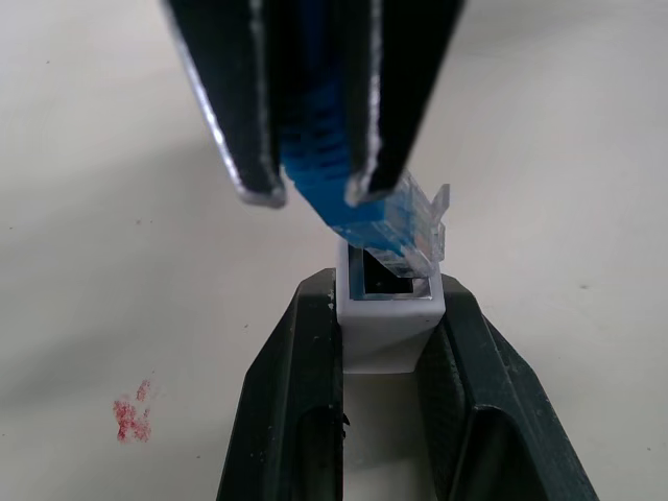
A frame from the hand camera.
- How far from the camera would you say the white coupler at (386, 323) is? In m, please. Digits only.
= 0.070
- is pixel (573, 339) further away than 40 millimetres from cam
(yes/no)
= yes
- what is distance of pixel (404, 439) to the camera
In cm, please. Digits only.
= 7.7
